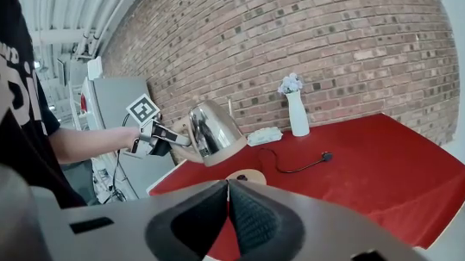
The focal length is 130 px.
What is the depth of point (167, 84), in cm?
113.6
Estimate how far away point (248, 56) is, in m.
0.771
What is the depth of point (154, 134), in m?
0.319
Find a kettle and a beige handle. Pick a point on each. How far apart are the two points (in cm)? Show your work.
Kettle: pixel (215, 135), depth ≈ 34.9 cm
Beige handle: pixel (180, 127), depth ≈ 37.4 cm
Difference in the image plane ≈ 10.7 cm
Depth difference = 37.4 − 34.9 = 2.5 cm
Distance = √(difference in the image plane² + depth difference²) = √(10.7² + 2.5²) = 11.0 cm
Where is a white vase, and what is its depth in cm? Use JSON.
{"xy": [298, 115], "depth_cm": 63.8}
